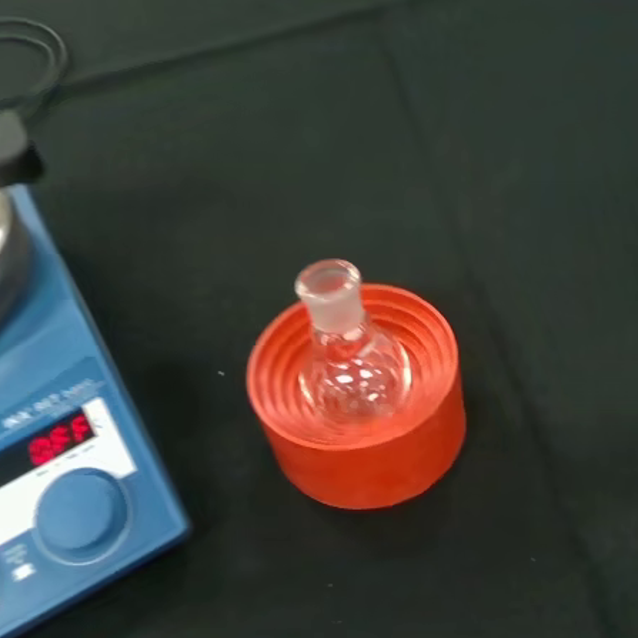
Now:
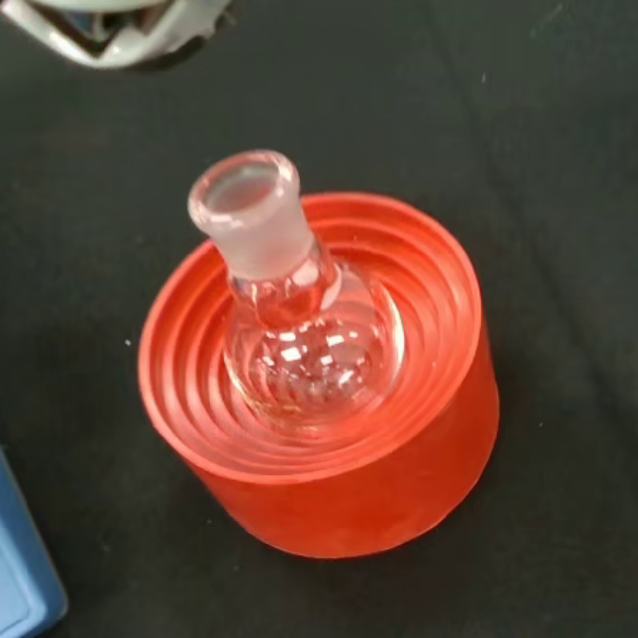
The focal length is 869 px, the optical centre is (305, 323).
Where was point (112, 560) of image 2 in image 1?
[215, 507]
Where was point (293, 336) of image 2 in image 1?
[345, 367]
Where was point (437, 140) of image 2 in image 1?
[433, 252]
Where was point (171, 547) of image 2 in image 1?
[254, 501]
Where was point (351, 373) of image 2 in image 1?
[376, 395]
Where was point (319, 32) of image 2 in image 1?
[354, 170]
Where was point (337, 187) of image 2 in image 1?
[365, 279]
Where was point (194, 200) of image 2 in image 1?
[298, 286]
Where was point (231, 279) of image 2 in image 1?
[314, 330]
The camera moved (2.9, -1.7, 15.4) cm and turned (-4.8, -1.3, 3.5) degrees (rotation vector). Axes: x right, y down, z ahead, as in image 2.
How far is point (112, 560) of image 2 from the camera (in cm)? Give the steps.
Match in image 1: (215, 507)
Lens distortion: small
Without the rotation = (215, 507) rotated by (4.8, 1.3, -3.5) degrees = (245, 436)
Parallax in x = 245 - 112 = 133 px
Pixels from centre = 245 - 305 = -60 px
Depth = (focal length · move right - pixels from centre · move ahead) / parallax = (869 · 2.9 - (-60) · 15.4) / 133 = (2520.1 - (-924)) / 133 = 3444.1 / 133 = 25.9 cm
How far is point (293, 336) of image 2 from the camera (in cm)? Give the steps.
Match in image 1: (345, 367)
Lens distortion: small
Without the rotation = (345, 367) rotated by (4.8, 1.3, -3.5) degrees = (365, 291)
Parallax in x = 365 - 293 = 72 px
Pixels from centre = 365 - 305 = 60 px
Depth = (focal length · move right - pixels from centre · move ahead) / parallax = (869 · 2.9 - 60 · 15.4) / 72 = (2520.1 - 924) / 72 = 1596.1 / 72 = 22.2 cm
